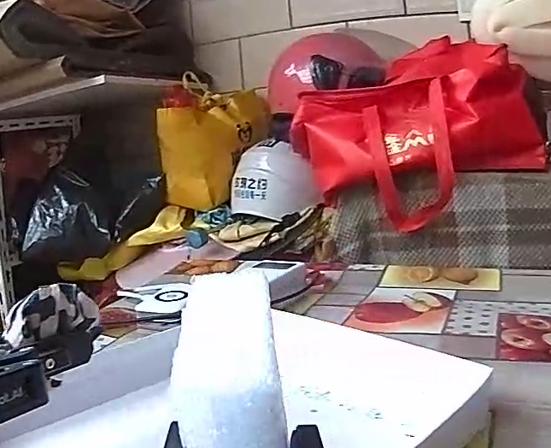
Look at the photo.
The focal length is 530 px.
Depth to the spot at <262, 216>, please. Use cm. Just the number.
102.4
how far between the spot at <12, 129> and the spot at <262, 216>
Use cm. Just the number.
64.1
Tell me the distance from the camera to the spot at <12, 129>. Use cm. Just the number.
112.9
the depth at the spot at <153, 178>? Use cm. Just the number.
111.8
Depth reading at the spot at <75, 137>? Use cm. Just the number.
129.3
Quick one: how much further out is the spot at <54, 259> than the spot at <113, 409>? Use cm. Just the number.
76.5
